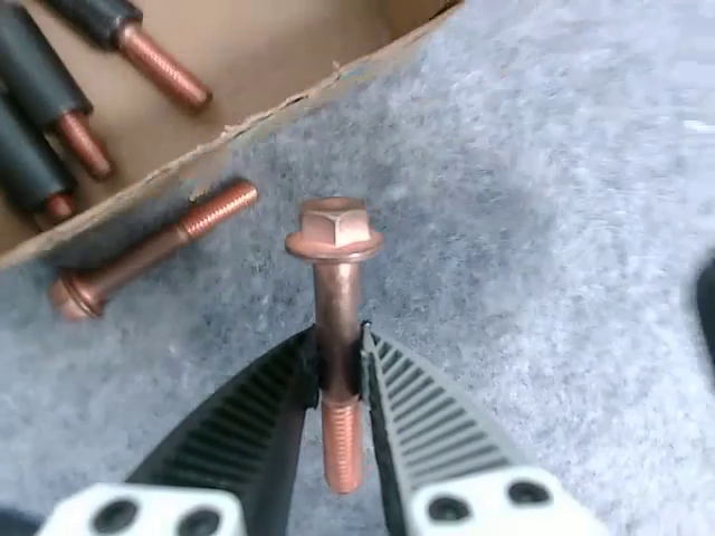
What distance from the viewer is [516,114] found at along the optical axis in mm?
204

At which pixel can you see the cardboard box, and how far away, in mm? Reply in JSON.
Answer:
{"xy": [278, 46], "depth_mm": 184}

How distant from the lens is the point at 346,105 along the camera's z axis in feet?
0.630

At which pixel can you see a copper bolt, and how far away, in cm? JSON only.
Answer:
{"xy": [334, 262], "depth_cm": 11.4}

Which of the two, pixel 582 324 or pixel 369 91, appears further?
pixel 582 324

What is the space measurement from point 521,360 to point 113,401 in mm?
161

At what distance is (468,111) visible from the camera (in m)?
0.200

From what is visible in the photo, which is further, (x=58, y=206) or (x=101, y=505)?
(x=58, y=206)

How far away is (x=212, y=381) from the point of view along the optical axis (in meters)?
0.191

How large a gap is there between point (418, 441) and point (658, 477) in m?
0.200

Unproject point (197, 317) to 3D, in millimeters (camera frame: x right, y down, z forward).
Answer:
(-60, 19, 188)

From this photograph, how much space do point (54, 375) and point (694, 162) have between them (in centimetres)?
27.2

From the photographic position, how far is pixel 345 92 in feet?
0.619

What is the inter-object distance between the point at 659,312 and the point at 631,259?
2.8cm

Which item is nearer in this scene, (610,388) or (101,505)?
(101,505)

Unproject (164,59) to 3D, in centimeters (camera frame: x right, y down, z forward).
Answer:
(-6.7, -7.2, 17.6)

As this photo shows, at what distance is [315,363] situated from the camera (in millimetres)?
125

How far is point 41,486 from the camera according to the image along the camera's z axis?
182 mm

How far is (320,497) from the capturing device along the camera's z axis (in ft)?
0.659
